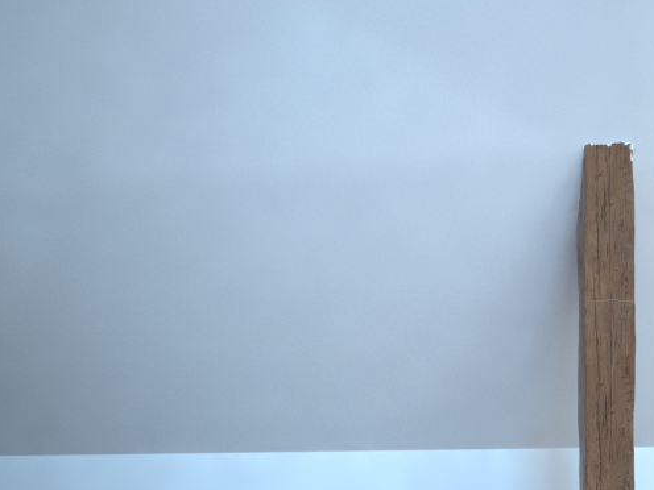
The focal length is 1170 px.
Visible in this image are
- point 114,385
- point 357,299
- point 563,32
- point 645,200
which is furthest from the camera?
point 114,385

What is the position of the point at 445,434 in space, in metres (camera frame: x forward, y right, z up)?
(4.15, 0.42, -0.68)

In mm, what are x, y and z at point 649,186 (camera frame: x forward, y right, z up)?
(3579, 993, 181)

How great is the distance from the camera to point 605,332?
3512 millimetres

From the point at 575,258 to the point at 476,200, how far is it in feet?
1.27

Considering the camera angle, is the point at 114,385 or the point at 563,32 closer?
the point at 563,32

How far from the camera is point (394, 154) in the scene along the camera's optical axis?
359cm

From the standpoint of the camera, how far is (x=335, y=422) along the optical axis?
4.15 metres

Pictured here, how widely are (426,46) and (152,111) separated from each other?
0.84 m

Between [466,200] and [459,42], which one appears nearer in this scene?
[459,42]

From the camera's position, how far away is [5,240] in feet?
12.6

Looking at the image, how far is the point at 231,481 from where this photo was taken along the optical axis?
13.9 feet

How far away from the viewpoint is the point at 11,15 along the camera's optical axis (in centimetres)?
345

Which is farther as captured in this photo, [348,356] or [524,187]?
[348,356]

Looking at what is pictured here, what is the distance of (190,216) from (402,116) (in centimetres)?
75

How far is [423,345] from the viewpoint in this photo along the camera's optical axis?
3949 millimetres

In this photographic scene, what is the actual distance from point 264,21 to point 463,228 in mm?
891

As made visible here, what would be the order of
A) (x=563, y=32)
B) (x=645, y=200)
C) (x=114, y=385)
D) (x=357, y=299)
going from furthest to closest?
1. (x=114, y=385)
2. (x=357, y=299)
3. (x=645, y=200)
4. (x=563, y=32)

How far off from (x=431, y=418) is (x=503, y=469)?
33 centimetres

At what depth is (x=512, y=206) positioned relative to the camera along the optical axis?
12.0 feet

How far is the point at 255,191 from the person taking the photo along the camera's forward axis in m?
3.68

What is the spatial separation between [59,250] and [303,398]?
3.18 ft

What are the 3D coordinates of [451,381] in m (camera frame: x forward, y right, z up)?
(4.02, 0.43, -0.47)
